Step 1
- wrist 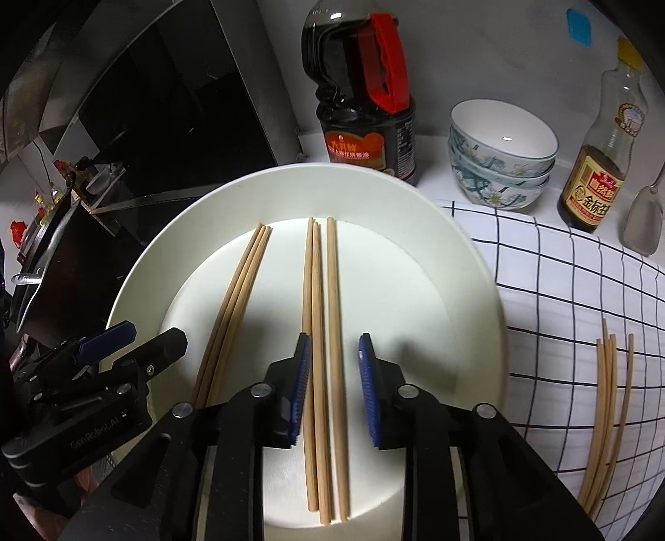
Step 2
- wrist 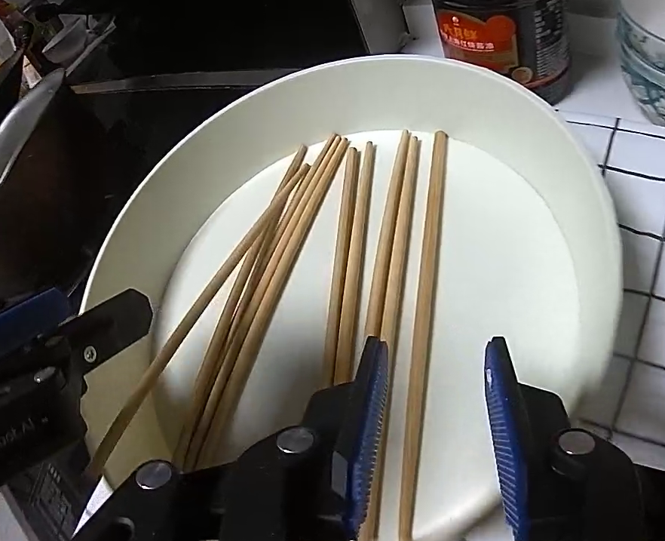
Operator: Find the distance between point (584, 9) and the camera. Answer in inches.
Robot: 11.7
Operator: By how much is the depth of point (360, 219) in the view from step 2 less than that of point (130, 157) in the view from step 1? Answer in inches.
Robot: 2.0
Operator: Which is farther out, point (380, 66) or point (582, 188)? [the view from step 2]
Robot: point (380, 66)
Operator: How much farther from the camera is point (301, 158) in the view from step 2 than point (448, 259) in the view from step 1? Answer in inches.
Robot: 6.9
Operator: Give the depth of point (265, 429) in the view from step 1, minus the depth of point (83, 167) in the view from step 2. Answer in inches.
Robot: -9.9
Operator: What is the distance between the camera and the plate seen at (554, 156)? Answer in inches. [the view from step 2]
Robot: 8.1
